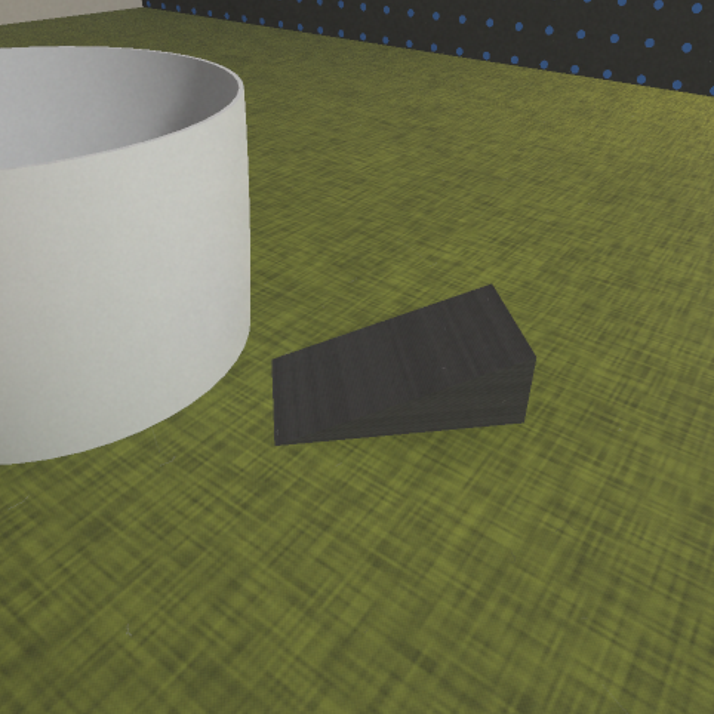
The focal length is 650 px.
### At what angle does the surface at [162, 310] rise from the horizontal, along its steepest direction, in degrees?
~87 deg.

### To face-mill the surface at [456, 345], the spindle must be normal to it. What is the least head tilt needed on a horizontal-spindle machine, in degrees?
~72 deg.

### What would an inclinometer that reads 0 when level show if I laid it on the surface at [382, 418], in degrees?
~89 deg.

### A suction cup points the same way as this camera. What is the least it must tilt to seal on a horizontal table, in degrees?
~53 deg.

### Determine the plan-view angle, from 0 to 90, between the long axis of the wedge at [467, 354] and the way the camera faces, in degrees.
~82 deg.

